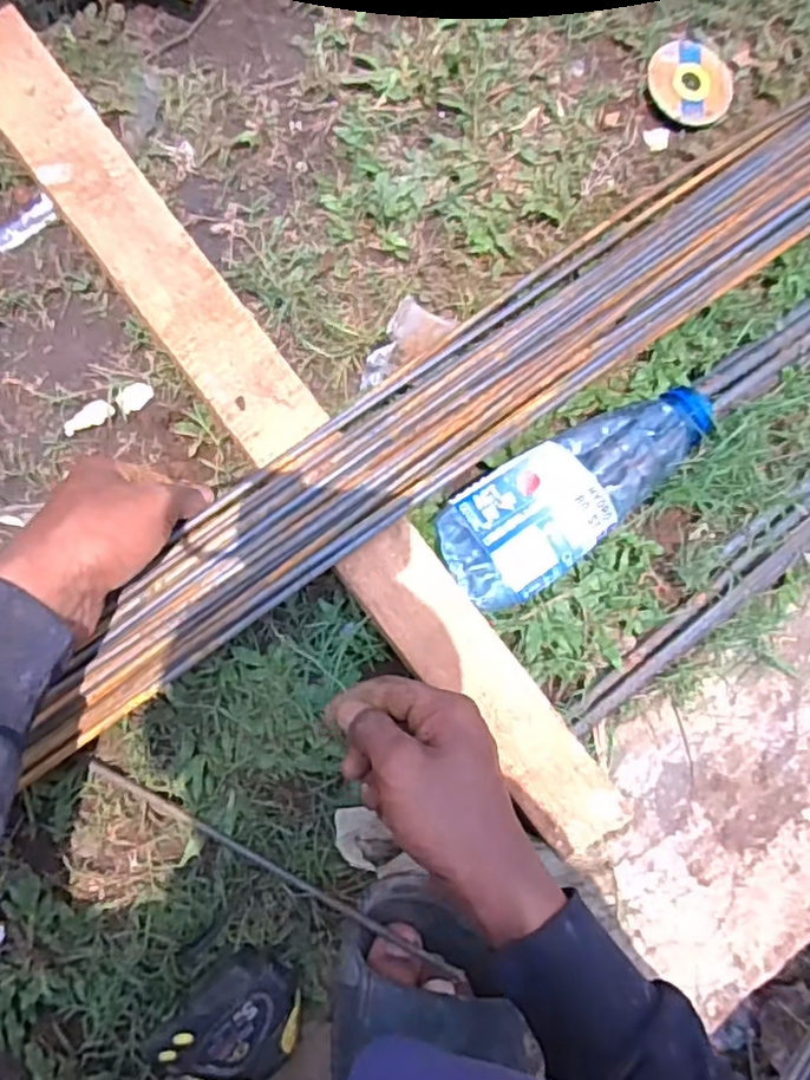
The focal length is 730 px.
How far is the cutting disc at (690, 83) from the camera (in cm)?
54.8
